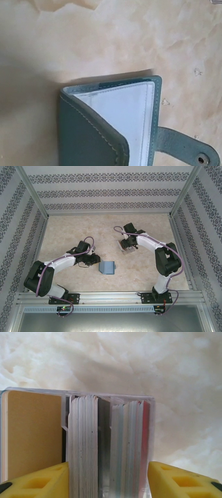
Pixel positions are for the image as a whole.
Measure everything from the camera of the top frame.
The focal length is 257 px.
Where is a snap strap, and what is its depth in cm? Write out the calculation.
Pixel: (193, 152)
Endpoints: (157, 136), (219, 164)
Size in the image = √((219 − 157)² + (164 − 136)²) = 68 px
Physical size ≈ 4.8 cm
Depth = focal length × physical size ÷ size in the image = 257 × 4.8 ÷ 68 = 18.1 cm
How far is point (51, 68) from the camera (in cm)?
13.3
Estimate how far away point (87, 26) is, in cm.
14.1
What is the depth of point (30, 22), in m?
0.119
